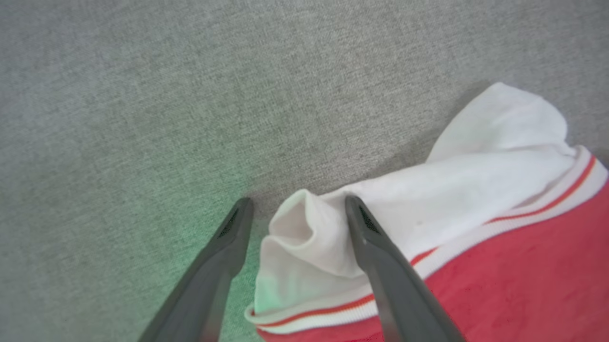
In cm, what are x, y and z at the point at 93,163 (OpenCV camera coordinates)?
(-9.7, -0.1, 10.4)

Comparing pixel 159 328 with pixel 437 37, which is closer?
pixel 159 328

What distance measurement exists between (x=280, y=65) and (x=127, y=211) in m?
0.098

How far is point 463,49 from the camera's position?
11.1 cm

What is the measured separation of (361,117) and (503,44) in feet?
0.274

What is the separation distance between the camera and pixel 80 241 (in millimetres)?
105

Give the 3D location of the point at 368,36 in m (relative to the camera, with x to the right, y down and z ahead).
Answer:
(0.031, -0.061, 0.109)

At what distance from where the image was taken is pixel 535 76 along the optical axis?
0.114 meters

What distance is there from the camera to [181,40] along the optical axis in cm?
10.6

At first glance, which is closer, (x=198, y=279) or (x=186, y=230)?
(x=198, y=279)

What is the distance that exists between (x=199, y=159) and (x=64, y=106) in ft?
0.226

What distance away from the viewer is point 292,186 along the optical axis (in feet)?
0.352

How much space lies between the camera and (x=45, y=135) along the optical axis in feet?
0.338

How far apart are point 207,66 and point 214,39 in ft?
0.044

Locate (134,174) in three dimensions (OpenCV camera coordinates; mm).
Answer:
(-77, 4, 105)

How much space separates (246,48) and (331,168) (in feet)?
0.222

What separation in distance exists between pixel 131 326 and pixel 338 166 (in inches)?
4.95

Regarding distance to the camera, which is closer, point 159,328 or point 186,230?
point 159,328

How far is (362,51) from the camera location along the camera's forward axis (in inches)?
4.29

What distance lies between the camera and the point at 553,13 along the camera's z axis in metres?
0.115

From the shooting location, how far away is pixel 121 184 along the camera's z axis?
104 millimetres
